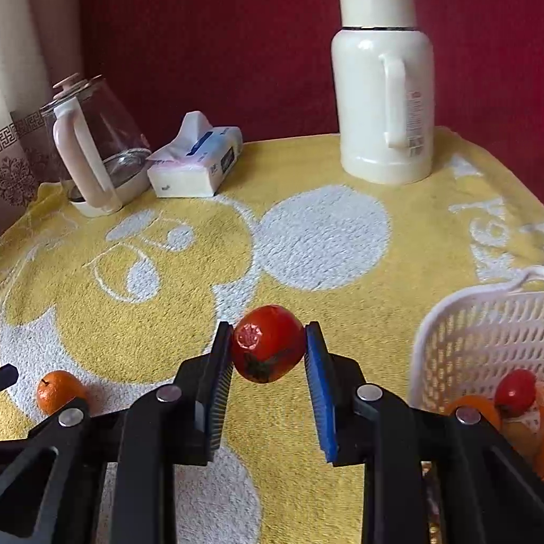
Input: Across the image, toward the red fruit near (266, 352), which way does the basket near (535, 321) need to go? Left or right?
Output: left
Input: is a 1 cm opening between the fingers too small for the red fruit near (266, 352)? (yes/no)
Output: Yes.
